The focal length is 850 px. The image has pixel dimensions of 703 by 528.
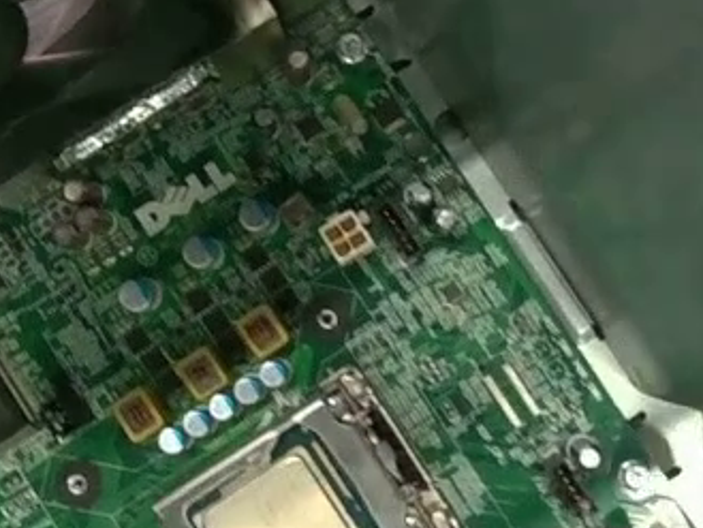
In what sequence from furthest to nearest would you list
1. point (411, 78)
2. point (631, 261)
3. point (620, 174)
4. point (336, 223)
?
1. point (411, 78)
2. point (336, 223)
3. point (631, 261)
4. point (620, 174)

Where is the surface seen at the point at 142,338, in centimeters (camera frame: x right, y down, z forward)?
(-5.3, 1.9, 21.8)

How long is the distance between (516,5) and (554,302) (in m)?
0.102

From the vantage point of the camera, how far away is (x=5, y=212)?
221mm

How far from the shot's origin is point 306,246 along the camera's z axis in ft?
0.716

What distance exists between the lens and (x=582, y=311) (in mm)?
221

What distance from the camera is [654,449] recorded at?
0.221 meters

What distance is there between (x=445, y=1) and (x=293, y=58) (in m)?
0.050

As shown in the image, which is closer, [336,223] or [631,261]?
[631,261]

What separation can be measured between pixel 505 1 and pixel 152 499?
0.148 m

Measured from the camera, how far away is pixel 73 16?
16.1 cm

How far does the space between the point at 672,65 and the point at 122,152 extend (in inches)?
6.12

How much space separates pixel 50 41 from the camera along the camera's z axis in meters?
0.162

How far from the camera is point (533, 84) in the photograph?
0.503ft

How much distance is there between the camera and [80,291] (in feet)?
0.720

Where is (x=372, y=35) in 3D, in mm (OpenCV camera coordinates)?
(6, -62, 229)

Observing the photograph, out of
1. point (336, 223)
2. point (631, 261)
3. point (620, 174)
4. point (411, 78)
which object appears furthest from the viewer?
point (411, 78)

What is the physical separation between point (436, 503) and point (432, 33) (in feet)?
0.378

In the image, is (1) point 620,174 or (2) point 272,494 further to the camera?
(2) point 272,494

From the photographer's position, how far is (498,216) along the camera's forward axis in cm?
22.4

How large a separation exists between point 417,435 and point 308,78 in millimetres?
96

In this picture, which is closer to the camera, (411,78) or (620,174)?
(620,174)

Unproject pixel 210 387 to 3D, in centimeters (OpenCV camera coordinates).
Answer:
(-3.4, 3.0, 21.0)
